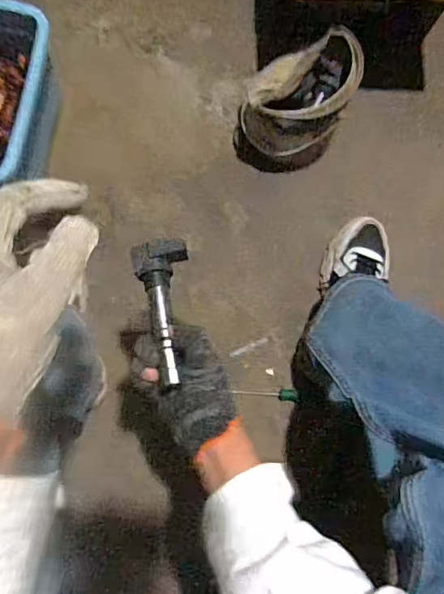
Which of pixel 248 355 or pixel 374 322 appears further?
pixel 248 355

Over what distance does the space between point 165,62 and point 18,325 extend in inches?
27.82

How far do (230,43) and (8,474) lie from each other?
2.605 feet

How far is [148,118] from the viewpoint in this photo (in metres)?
0.80

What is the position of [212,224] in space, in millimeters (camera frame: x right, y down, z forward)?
(-15, -117, 771)

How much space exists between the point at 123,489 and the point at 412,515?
45.3 cm

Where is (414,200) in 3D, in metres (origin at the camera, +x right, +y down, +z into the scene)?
(0.321, -0.161, 0.794)

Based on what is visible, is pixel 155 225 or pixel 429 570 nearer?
pixel 429 570

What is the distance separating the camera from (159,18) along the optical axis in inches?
32.21

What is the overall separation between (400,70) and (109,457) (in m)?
0.77

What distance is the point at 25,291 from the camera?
9.67 inches

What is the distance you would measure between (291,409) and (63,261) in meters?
0.54

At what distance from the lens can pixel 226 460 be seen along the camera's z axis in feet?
1.37

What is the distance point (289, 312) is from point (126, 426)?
0.997ft

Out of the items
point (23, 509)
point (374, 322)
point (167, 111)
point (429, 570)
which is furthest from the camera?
point (167, 111)

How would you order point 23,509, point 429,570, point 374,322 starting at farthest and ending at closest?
1. point 374,322
2. point 429,570
3. point 23,509

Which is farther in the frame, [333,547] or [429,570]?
[333,547]

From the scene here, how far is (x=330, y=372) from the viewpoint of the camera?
58.6cm

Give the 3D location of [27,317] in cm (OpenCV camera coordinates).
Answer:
(-9.8, 1.0, 24.2)

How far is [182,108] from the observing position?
31.77 inches

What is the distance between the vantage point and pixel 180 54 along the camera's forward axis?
81.5 centimetres

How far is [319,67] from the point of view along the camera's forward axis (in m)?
0.71

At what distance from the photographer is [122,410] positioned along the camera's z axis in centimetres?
71.9
